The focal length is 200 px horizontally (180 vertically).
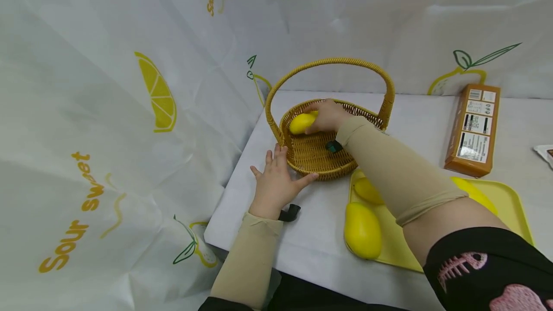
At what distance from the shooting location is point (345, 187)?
49.4 centimetres

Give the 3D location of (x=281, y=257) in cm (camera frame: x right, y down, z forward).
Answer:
(2.4, 25.3, 45.2)

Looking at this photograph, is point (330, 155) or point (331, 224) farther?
point (330, 155)

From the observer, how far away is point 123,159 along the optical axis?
0.278 meters

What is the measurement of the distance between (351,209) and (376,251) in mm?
91

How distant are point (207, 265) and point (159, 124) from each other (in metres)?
0.385

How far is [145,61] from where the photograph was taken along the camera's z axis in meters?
0.285

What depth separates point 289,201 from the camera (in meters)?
0.425

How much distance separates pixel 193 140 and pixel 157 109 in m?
0.105

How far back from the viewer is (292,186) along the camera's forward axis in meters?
0.432

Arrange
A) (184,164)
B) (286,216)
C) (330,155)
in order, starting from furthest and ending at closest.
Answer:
(330,155)
(286,216)
(184,164)

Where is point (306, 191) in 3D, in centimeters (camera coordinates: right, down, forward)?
(9.1, 10.1, 51.6)

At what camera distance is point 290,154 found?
1.895 feet

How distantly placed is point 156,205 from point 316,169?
0.370m

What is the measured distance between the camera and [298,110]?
58.1cm

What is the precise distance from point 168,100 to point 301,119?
346mm

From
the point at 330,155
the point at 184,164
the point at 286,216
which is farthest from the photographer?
the point at 330,155

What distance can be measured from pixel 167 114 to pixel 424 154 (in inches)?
22.59

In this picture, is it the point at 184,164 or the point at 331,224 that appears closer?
the point at 184,164

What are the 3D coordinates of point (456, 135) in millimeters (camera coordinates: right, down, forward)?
(430, -52, 466)

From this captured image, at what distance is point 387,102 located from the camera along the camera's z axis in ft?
1.340

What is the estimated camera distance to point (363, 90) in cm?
63.0
